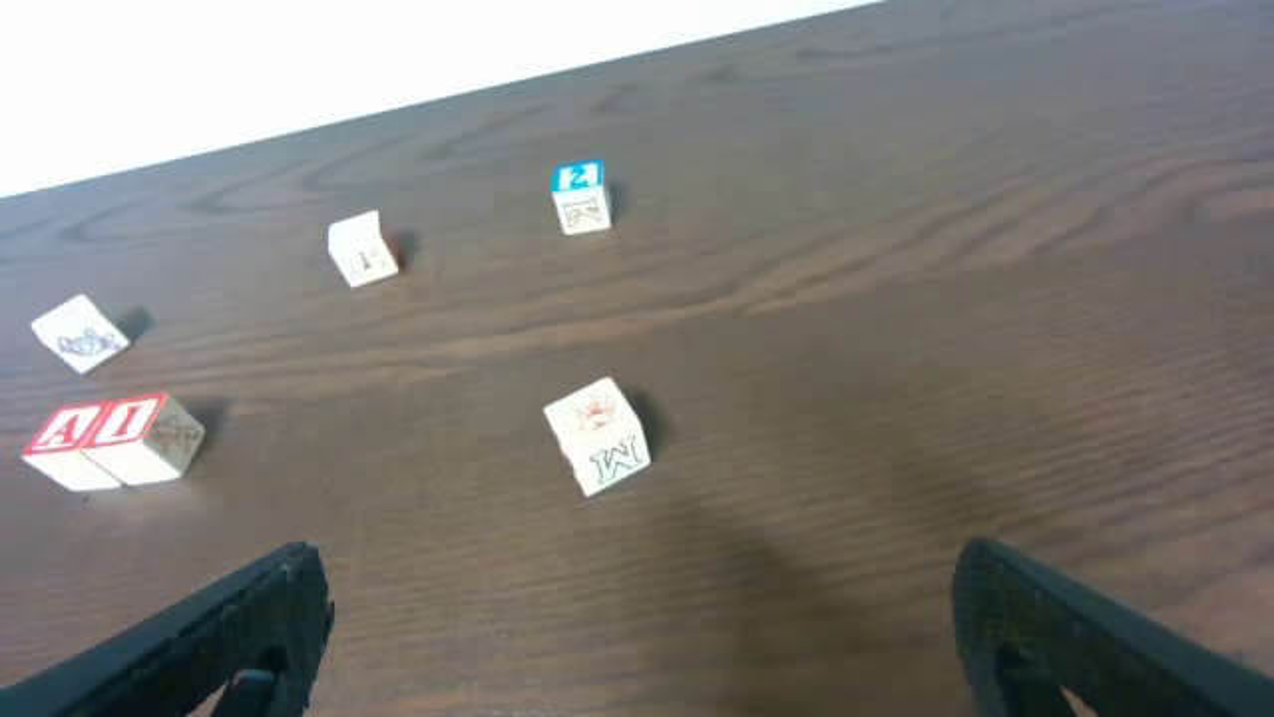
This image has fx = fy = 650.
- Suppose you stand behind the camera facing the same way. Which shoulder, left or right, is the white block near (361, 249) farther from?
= right
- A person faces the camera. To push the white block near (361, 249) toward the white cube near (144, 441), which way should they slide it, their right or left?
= right
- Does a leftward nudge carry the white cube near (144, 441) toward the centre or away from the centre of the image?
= away from the centre
